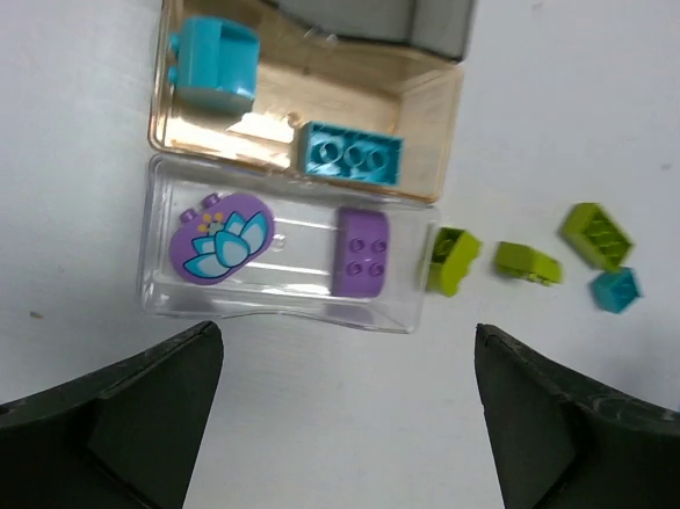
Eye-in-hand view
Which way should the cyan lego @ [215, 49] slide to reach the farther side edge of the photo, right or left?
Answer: right
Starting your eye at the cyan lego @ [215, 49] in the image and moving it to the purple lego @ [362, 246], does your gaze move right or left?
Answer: right
